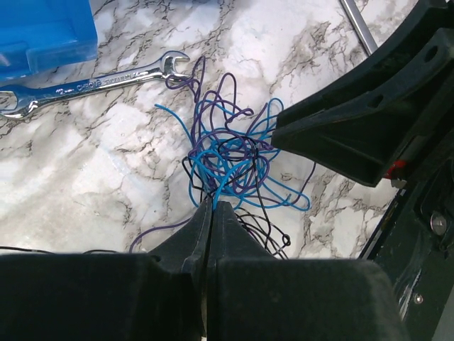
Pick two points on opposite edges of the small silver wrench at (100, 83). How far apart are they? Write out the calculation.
Physical size ~ 12.1 cm
Edge pixels: (17, 102), (174, 68)
Size in the image = sqrt((174 - 17)**2 + (102 - 68)**2) = 161 px
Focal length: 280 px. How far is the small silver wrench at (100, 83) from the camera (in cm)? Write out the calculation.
Distance from the camera = focal length * physical size / size in the image = 280 * 12.1 / 161 = 21.0 cm
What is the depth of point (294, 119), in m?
0.220
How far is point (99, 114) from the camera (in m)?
0.218
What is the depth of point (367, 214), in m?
0.314
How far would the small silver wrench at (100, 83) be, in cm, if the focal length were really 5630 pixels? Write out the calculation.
Distance from the camera = focal length * physical size / size in the image = 5630 * 12.1 / 161 = 423.1 cm
